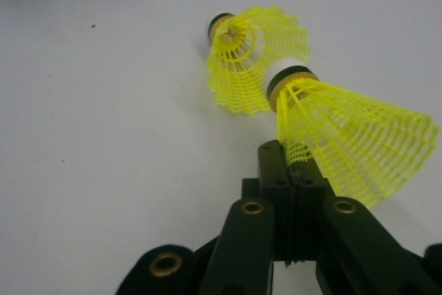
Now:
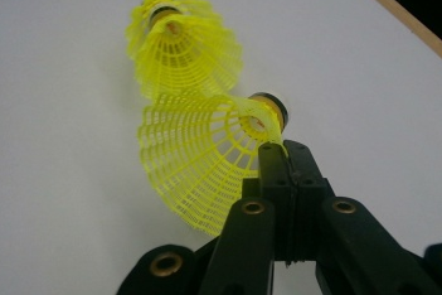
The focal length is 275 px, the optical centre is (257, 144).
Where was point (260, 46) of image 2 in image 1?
[329, 52]
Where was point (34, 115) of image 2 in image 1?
[121, 157]
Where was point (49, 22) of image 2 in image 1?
[118, 55]
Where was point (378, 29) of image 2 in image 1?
out of view
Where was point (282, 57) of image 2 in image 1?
[355, 62]
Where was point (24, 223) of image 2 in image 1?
hidden
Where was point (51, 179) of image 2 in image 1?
[150, 228]
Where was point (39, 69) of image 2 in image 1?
[118, 107]
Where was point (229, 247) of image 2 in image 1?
on the gripper
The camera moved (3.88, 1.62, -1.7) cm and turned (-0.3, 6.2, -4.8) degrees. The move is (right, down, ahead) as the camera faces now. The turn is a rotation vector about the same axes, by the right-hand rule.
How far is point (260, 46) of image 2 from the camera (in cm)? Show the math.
Same point in image 1: (329, 52)
Lens distortion: small
Corrected for the turn = (329, 52) rotated by (0.3, -6.2, 4.8) degrees = (305, 58)
Parallax in x = 305 - 260 = 45 px
Pixels from centre = 305 - 257 = 48 px
Depth = (focal length * move right - pixels from centre * move ahead) / parallax = (275 * 3.88 - 48 * (-1.7)) / 45 = (1067 - (-81.6)) / 45 = 1148.6 / 45 = 25.5 cm
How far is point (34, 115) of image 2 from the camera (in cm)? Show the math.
Same point in image 1: (121, 157)
Lens distortion: small
Corrected for the turn = (121, 157) rotated by (0.3, -6.2, 4.8) degrees = (81, 143)
Parallax in x = 81 - 34 = 47 px
Pixels from centre = 81 - 257 = -176 px
Depth = (focal length * move right - pixels from centre * move ahead) / parallax = (275 * 3.88 - (-176) * (-1.7)) / 47 = (1067 - 299.2) / 47 = 767.8 / 47 = 16.3 cm
